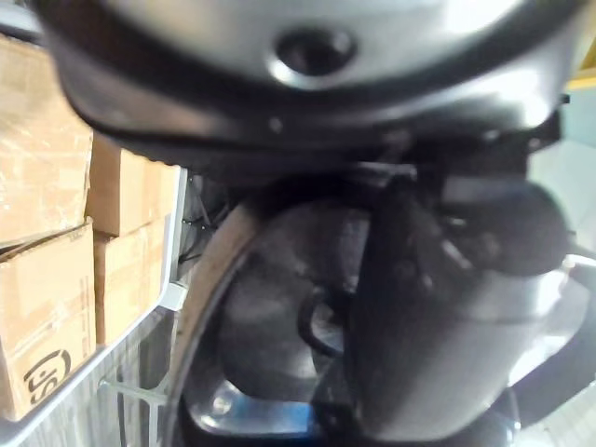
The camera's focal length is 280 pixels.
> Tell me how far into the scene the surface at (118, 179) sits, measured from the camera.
Approximately 426 millimeters
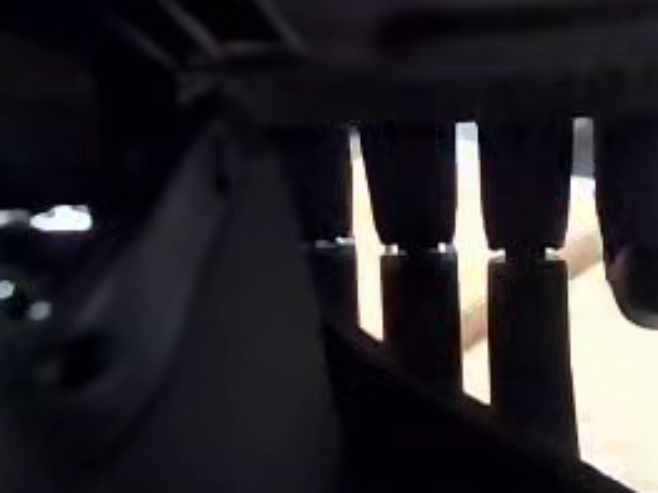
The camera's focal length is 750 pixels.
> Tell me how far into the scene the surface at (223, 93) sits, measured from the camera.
Approximately 63 millimeters
